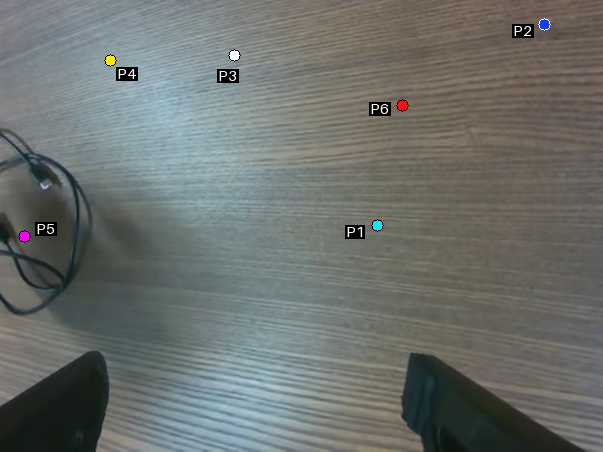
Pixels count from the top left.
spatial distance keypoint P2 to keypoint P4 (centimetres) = 25.6
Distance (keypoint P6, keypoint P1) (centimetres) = 6.4
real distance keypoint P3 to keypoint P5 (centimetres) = 25.7
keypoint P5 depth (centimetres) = 34.1
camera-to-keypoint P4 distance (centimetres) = 27.3
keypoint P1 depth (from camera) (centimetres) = 23.0
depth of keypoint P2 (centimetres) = 18.8
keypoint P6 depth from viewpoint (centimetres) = 21.4
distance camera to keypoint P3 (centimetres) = 24.1
